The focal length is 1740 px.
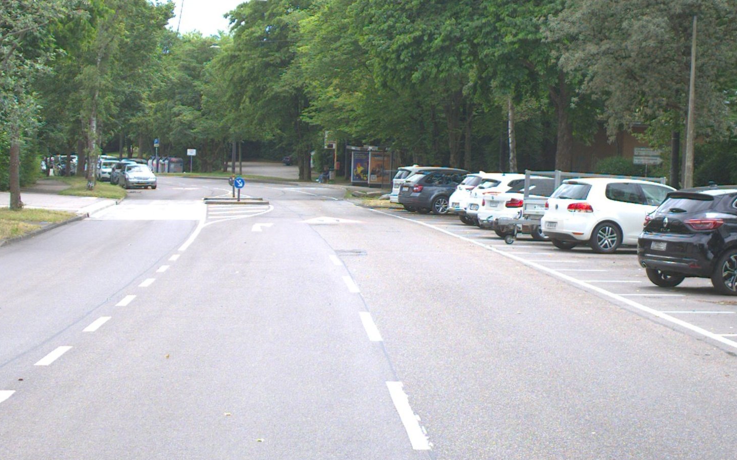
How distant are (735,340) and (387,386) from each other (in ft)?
17.4

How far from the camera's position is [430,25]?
54229 mm

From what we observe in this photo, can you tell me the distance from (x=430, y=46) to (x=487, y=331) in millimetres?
37945

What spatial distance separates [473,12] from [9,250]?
2707 cm

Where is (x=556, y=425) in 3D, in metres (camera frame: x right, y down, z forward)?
(1.14, 1.18, 10.56)

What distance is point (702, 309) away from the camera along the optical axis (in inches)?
788

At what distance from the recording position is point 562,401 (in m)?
11.7

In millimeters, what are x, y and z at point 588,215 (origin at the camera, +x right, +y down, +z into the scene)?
(4257, -291, 33762)

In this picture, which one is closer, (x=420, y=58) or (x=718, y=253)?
(x=718, y=253)

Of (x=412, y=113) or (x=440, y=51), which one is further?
(x=412, y=113)

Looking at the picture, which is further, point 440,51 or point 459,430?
point 440,51

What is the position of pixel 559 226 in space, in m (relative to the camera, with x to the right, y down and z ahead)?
(3.79, -0.06, 34.51)

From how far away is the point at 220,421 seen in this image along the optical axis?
35.3ft

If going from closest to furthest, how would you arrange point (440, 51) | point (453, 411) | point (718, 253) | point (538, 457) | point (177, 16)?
point (538, 457)
point (453, 411)
point (718, 253)
point (440, 51)
point (177, 16)

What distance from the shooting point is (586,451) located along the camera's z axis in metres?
9.69

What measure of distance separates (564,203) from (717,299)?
1276cm

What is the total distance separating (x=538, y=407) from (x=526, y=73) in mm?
42390

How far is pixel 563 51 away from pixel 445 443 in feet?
142

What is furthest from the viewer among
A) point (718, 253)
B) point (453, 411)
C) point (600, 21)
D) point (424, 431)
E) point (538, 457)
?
point (600, 21)

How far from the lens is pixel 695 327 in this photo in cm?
1776

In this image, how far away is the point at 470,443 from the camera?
10006mm

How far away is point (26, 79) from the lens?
106 ft

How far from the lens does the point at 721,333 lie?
17.1 meters
